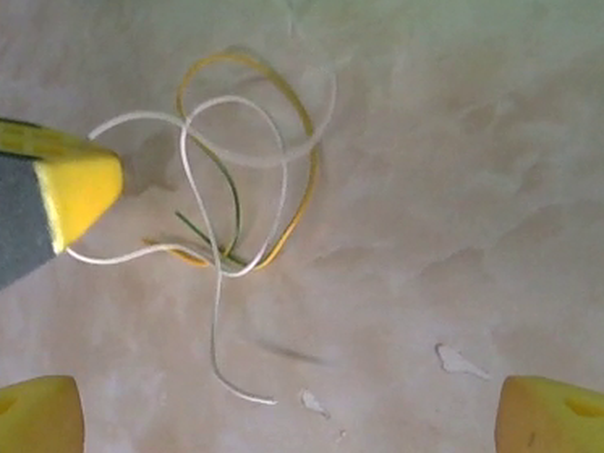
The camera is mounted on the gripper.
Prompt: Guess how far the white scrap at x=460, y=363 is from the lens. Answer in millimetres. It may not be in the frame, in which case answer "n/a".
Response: The depth is 176mm.

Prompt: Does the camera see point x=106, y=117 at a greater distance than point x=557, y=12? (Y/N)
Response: Y

